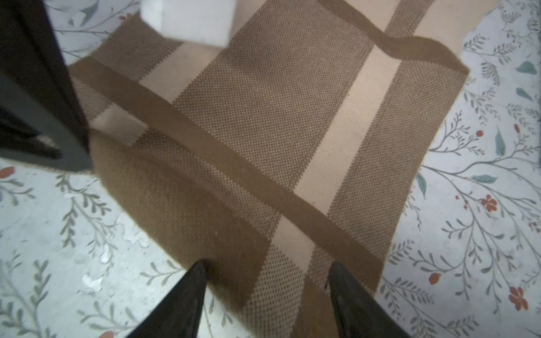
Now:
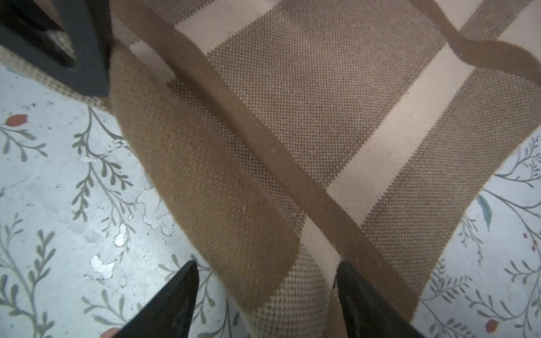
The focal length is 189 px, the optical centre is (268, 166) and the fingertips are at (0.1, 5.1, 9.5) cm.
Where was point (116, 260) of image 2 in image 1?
[104, 274]
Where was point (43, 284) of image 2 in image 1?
[43, 305]
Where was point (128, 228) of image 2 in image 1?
[111, 246]
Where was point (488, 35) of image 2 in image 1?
[406, 32]
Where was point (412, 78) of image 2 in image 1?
[350, 81]
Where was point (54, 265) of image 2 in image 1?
[51, 287]
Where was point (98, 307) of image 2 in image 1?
[92, 316]
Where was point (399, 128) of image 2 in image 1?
[346, 126]
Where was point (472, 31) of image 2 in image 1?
[394, 30]
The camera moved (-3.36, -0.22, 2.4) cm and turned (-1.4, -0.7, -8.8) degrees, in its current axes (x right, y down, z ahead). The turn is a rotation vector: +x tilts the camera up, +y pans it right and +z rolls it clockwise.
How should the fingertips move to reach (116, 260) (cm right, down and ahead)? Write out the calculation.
In image 1: (104, 274)
Lens distortion: small
Corrected for the turn = (104, 274) rotated by (1.4, 0.7, 8.8) degrees = (96, 241)
Disparity in x = 96 − 116 = -20 px
Pixels from centre = 96 − 268 = -172 px
Depth = (focal length × move right − pixels from centre × move ahead) ÷ disparity = (189 × (-3.36) − (-172) × 2.4) ÷ (-20) = (-635.04 − (-412.8)) ÷ (-20) = -222.24 ÷ (-20) = 11.1 cm
Right of the camera ≈ -8.9 cm
Down from the camera ≈ 5.2 cm
Offset = (right, down, depth) − fingertips = (-8.9, 5.2, 11.1) − (0.1, 5.1, 9.5) = (-9.0, 0.1, 1.6) cm
Is that point where the fingertips would close? no
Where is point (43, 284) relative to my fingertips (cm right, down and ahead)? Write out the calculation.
In image 1: (43, 305)
Lens distortion: small, but non-square pixels can throw off triangulation
Depth ≈ 10.5 cm
Right of the camera ≈ -12.5 cm
Down from the camera ≈ 6.2 cm
Offset = (right, down, depth) − fingertips = (-12.5, 6.2, 10.5) − (0.1, 5.1, 9.5) = (-12.6, 1.1, 1.0) cm
Is that point where the fingertips would close? no
